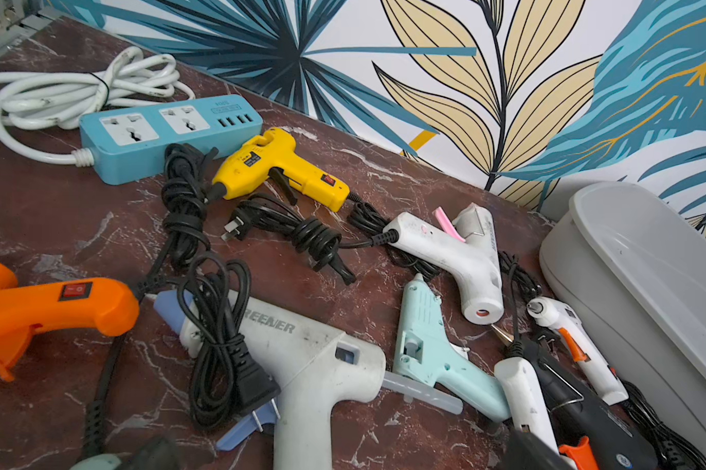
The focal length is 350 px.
1. left or right of the gripper, the white glue gun seen at [552, 314]?
Right
2. Say how far the tool tip is from the big off-white glue gun seen at [326, 367].
Roughly 0.140 meters
3. Robot self-check: advance 0.1 meters in gripper direction; still short of the white glue gun seen at [552, 314]? Return a boolean.
True
